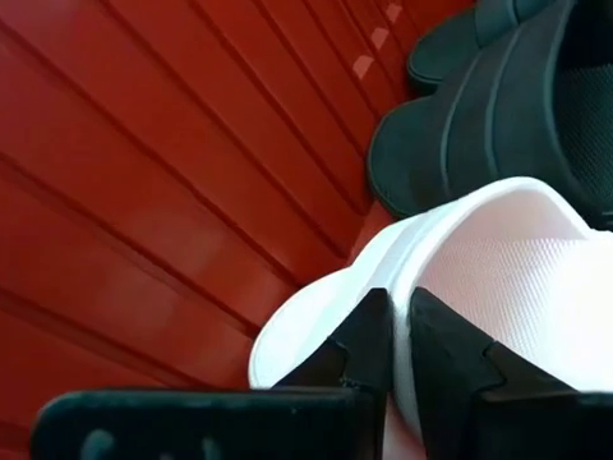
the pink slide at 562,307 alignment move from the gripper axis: right 6.0 centimetres and down 1.7 centimetres
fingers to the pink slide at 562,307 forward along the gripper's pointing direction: 2.9 centimetres
